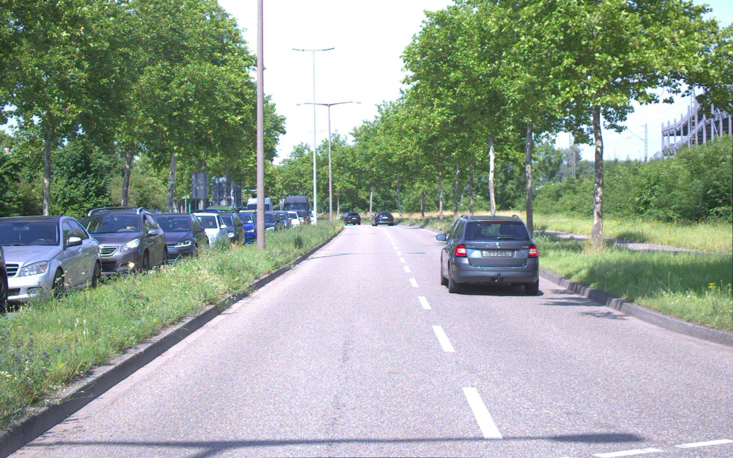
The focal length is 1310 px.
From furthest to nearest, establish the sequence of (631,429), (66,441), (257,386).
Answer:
(257,386) → (631,429) → (66,441)

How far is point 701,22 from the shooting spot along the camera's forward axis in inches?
1292

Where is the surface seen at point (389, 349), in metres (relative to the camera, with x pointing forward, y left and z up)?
(13.71, -0.27, -1.31)

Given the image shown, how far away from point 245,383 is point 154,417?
1970mm

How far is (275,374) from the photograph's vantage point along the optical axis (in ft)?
37.7

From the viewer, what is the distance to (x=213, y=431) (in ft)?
27.8

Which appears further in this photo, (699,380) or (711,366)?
(711,366)

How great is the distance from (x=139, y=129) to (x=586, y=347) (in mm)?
48242

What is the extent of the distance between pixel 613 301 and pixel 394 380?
1131 centimetres

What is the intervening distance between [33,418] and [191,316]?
24.0ft

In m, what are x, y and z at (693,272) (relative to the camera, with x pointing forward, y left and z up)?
(23.83, -6.01, -0.88)

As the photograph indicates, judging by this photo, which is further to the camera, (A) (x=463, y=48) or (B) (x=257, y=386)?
(A) (x=463, y=48)

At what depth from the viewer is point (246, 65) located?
75185 millimetres

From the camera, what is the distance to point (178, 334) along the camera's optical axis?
14.0 metres

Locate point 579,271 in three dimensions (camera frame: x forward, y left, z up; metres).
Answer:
(27.26, -4.49, -0.98)

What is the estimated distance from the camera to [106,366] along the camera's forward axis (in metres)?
10.8

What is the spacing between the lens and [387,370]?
39.3 ft

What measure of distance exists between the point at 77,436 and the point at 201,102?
61124 mm

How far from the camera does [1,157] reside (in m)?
63.1

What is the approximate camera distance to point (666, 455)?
26.0ft

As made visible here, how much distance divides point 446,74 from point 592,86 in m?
12.6

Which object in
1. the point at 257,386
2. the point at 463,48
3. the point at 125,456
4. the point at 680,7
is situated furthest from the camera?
the point at 463,48

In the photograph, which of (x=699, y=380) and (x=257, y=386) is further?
(x=699, y=380)
